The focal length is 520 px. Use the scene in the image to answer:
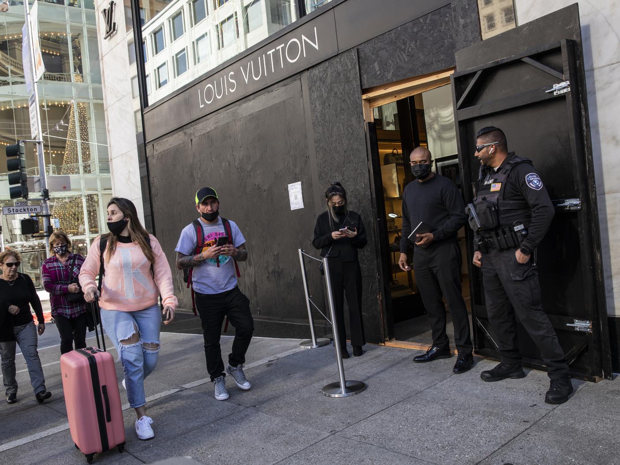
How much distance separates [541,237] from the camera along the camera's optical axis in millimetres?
3790

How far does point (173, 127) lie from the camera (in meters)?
10.1

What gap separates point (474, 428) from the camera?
3476 millimetres

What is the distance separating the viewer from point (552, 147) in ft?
13.8

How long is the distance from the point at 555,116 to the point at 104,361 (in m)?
3.98

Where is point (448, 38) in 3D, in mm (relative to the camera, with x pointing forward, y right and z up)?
(5208, 1395, 1959)

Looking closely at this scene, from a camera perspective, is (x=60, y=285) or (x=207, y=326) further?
(x=60, y=285)

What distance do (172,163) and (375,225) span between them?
556 centimetres

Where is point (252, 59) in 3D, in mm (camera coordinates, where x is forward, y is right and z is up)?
(7905, -865, 2622)

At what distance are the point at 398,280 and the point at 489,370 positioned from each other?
135 inches

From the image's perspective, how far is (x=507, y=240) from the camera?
4024 mm

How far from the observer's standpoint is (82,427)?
12.2ft

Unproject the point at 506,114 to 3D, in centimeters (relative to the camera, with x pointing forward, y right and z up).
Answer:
(453, 173, 104)

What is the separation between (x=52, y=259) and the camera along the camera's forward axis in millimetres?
6362

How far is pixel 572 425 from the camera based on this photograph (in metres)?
3.33

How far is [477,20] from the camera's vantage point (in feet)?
16.0

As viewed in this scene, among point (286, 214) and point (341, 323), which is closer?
point (341, 323)

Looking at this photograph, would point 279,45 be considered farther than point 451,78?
Yes

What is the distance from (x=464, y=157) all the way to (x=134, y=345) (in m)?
3.35

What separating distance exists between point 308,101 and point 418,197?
8.34 ft

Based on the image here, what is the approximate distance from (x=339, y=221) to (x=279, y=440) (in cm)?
267

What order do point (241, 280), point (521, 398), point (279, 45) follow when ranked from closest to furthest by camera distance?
point (521, 398), point (279, 45), point (241, 280)

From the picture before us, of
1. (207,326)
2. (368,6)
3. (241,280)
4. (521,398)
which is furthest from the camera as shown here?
(241,280)
